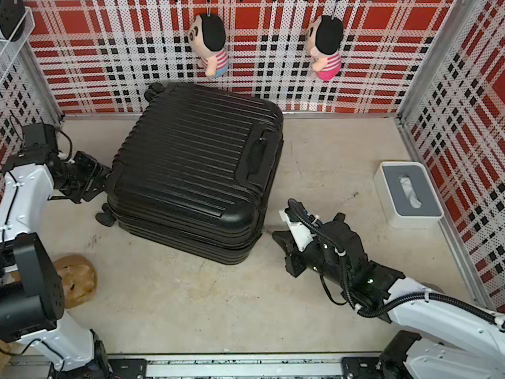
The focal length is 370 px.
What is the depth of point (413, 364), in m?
0.618
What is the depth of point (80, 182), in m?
0.774
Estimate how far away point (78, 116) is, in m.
1.278
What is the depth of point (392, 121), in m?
1.242
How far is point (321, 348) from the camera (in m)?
0.795
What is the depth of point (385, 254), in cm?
92.8
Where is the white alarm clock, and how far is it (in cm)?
(0, 8), 79.5 cm
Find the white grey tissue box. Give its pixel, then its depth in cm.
(408, 198), 97.0 cm
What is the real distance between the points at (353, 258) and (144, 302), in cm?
49.8
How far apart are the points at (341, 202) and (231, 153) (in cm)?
37.3
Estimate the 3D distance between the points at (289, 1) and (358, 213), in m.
0.603
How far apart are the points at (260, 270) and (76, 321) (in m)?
0.440
